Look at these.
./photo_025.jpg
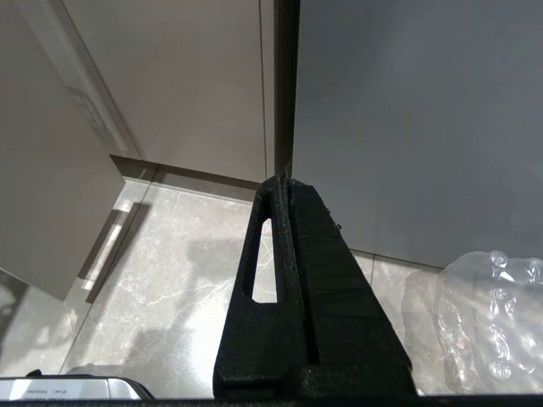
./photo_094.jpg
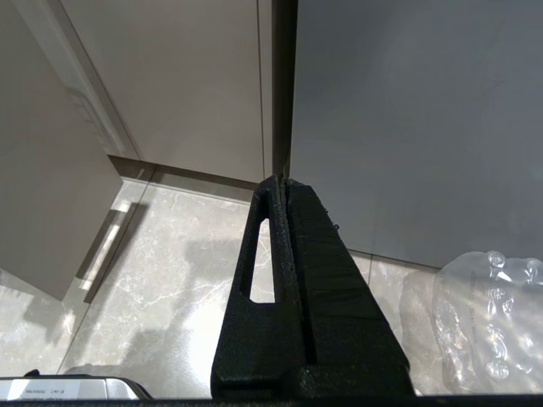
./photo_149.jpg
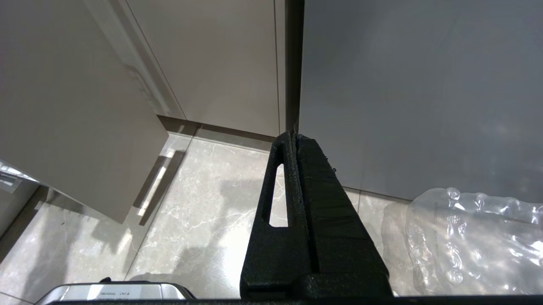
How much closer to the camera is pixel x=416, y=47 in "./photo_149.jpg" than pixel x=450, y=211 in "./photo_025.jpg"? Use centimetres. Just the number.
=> 24.7
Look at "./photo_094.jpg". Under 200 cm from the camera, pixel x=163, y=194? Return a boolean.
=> True
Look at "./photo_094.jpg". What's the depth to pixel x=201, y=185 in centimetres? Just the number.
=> 98.2
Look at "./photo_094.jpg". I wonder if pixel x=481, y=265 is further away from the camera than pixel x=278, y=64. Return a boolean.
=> True
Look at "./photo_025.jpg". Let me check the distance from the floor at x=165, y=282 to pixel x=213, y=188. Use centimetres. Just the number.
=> 27.8
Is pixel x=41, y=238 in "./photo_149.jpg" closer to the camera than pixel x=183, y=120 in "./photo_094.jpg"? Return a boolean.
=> False
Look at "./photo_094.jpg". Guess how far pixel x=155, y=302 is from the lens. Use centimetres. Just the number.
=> 82.2
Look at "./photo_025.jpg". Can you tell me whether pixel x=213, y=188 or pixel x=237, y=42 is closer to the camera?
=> pixel x=237, y=42
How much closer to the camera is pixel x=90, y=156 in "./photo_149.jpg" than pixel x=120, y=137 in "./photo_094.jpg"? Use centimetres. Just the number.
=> 25.0
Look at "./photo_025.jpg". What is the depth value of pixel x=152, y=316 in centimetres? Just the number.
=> 80.6
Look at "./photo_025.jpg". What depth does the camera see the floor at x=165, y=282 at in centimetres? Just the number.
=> 84.5
